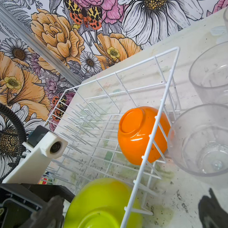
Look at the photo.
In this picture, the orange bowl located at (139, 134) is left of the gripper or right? The orange bowl located at (139, 134)? right.
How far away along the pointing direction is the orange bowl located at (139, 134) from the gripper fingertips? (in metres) 0.141 m in the pointing direction.
